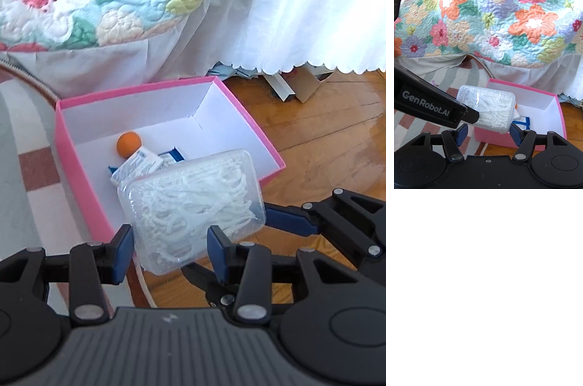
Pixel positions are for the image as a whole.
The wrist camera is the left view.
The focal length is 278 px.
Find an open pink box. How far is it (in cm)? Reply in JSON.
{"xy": [77, 165], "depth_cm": 30.5}
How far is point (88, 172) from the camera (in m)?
0.413
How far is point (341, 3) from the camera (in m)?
0.341
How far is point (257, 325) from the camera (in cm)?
5.5
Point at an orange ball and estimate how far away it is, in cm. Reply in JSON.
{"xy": [129, 142], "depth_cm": 42.6}
